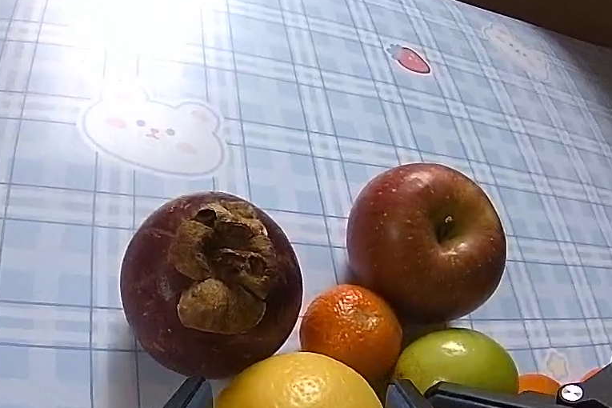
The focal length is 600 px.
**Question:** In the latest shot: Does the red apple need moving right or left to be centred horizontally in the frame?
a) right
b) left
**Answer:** b

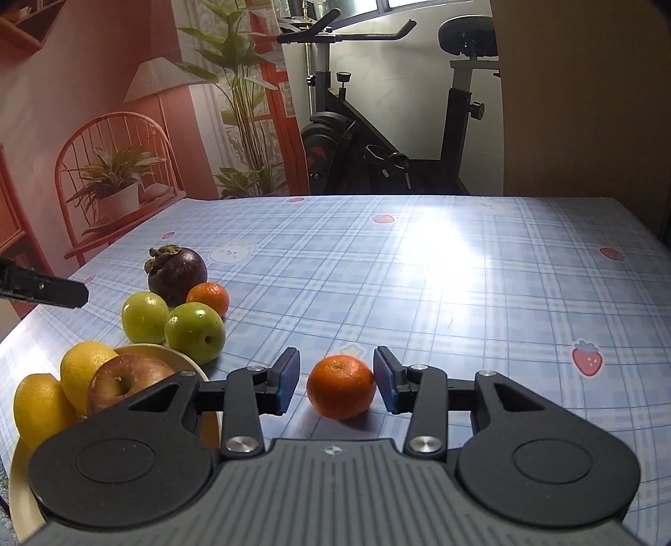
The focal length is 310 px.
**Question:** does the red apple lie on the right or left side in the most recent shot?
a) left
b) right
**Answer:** a

